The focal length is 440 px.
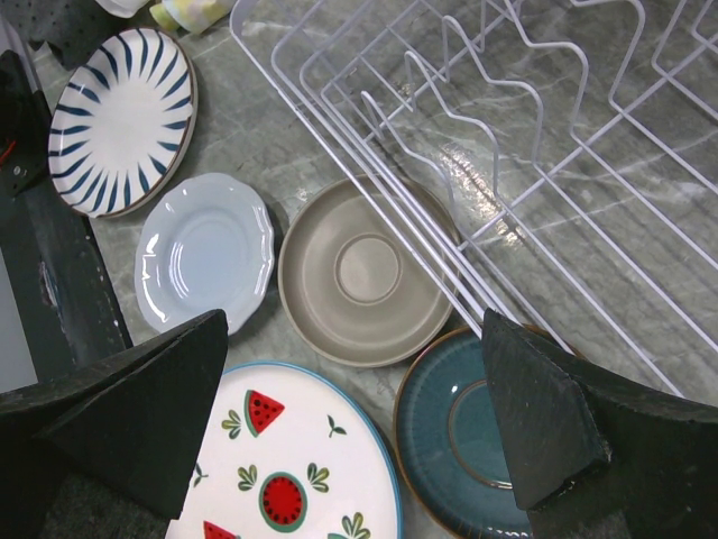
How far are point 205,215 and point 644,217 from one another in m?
0.339

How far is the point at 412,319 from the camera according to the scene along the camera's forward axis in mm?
317

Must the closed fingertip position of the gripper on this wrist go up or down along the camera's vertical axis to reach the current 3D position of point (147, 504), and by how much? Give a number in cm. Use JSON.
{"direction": "down", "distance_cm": 3.4}

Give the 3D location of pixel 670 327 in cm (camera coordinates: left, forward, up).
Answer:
(-18.1, 26.1, -3.6)

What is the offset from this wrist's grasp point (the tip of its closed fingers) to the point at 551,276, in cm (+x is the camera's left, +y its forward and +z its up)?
(-12.7, 14.1, 1.2)

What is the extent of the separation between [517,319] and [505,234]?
5.9 cm

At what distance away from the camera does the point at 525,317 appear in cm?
29.2

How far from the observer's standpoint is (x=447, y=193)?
32.5 centimetres

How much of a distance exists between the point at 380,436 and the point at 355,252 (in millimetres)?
134

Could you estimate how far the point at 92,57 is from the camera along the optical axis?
469mm

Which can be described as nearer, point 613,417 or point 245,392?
point 613,417

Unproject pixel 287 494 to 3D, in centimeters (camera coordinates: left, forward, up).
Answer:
(5.9, 32.6, -16.9)

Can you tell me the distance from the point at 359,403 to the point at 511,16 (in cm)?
30.9

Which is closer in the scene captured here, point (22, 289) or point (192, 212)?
point (192, 212)

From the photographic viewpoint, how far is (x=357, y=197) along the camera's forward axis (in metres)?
0.344

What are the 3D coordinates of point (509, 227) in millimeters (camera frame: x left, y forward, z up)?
(-98, 305, 27)

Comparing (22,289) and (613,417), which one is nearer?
(613,417)

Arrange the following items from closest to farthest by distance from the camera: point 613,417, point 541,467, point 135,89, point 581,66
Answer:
point 613,417, point 541,467, point 581,66, point 135,89

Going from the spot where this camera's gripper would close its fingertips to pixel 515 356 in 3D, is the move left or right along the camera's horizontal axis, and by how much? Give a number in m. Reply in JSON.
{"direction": "right", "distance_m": 0.043}

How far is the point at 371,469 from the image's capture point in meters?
0.302

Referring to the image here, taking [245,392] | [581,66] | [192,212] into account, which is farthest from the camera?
[192,212]

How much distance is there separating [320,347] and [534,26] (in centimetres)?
28.4

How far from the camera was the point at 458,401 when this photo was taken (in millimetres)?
294

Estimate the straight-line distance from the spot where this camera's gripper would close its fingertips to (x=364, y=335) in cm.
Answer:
18.2

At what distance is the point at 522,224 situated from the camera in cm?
30.1

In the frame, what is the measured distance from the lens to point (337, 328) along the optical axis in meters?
0.336

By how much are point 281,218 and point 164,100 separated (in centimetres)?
19.1
